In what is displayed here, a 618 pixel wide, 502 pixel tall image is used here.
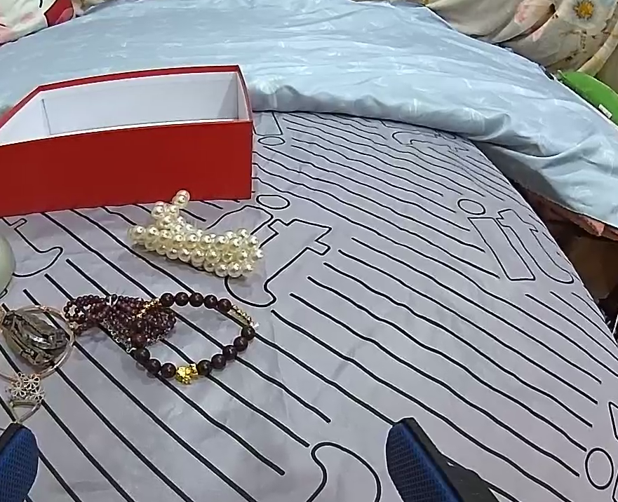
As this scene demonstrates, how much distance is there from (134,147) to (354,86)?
31.8 cm

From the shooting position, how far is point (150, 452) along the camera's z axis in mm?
175

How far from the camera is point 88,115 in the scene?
43.6 centimetres

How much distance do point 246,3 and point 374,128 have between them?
2.479 ft

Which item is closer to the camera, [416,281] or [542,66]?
[416,281]

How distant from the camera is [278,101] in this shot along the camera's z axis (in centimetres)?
48.6

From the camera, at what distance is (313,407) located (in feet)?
0.68

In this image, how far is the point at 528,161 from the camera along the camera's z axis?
1.698 ft

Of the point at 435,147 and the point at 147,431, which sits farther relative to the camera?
the point at 435,147

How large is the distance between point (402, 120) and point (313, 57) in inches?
7.64

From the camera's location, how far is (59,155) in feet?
0.93

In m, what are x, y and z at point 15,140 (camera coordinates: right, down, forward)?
(-0.276, -0.119, 0.345)

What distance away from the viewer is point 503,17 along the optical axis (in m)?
1.04

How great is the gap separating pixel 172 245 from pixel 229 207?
0.07 m

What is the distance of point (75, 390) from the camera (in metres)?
0.19

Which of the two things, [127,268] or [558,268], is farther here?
[558,268]

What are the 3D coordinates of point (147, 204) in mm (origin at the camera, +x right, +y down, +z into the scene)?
(-125, -39, 324)

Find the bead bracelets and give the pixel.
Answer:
(177, 334)
